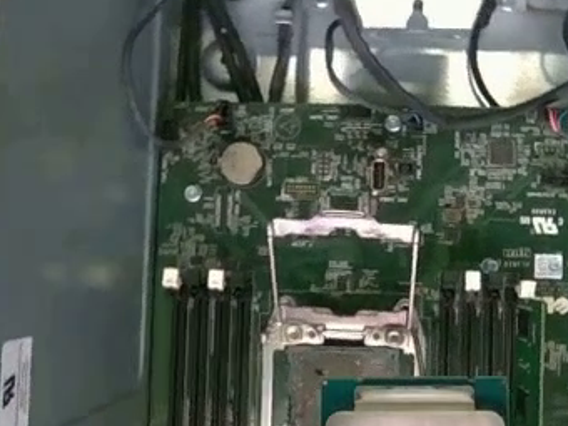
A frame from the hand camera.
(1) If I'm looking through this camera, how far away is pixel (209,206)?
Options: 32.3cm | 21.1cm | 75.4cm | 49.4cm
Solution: 32.3cm
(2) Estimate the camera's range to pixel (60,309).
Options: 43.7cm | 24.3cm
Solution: 24.3cm
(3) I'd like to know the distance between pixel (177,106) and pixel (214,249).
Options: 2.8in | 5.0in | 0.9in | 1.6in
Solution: 2.8in
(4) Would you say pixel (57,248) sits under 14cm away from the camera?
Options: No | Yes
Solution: No
